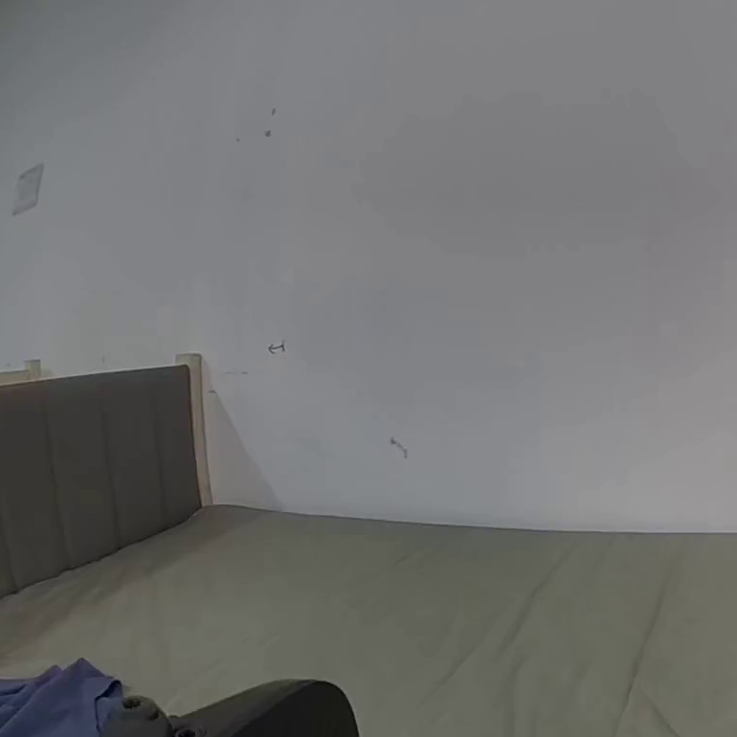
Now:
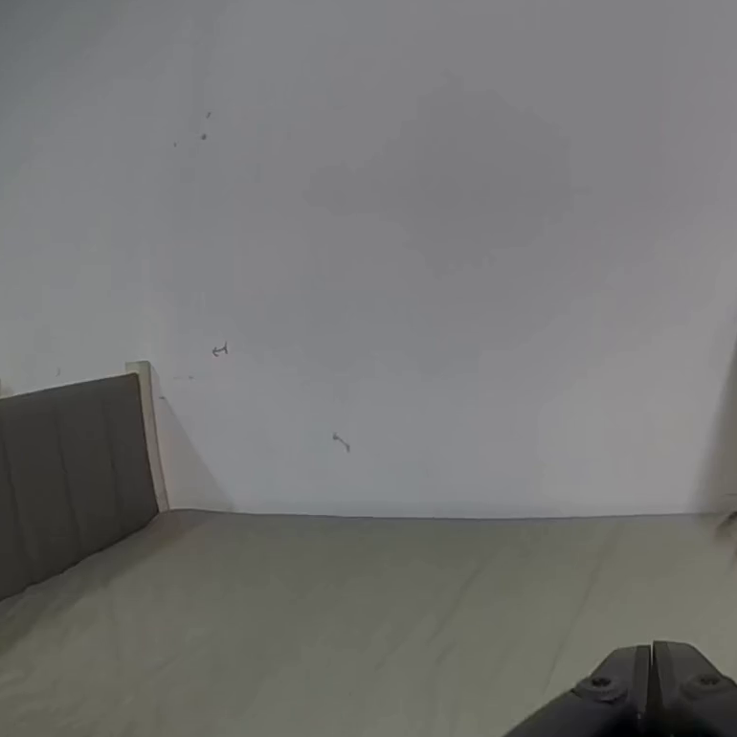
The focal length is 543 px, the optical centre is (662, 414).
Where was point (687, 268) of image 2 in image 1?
out of view
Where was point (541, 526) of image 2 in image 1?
[601, 541]
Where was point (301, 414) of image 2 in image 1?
[357, 417]
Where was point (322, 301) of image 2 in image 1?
[385, 303]
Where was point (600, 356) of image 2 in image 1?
[667, 373]
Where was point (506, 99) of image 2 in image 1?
[581, 112]
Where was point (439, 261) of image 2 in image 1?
[509, 270]
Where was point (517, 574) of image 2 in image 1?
[583, 587]
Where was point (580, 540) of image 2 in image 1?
[643, 555]
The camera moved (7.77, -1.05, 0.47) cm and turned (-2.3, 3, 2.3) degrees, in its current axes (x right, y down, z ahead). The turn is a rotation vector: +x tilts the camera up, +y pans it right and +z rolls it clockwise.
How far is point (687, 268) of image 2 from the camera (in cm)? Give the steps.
Same point in image 1: out of view, so can't triangulate
Estimated depth ≈ 114.2 cm
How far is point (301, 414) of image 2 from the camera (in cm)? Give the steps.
Same point in image 1: (357, 417)
Lens distortion: too large to triangulate
Estimated depth ≈ 107.0 cm
